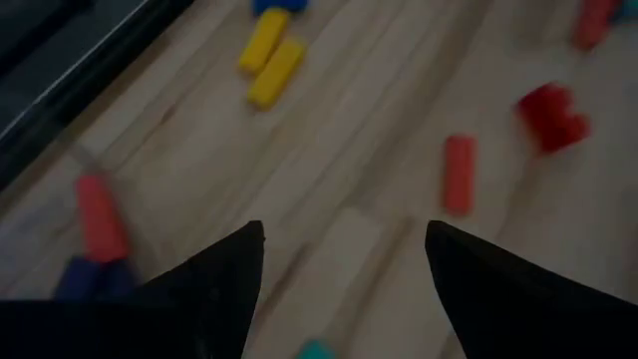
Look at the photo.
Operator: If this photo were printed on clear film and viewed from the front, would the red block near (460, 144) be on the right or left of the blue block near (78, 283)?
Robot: right
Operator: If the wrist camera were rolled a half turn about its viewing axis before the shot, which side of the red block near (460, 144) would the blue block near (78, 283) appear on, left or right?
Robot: right
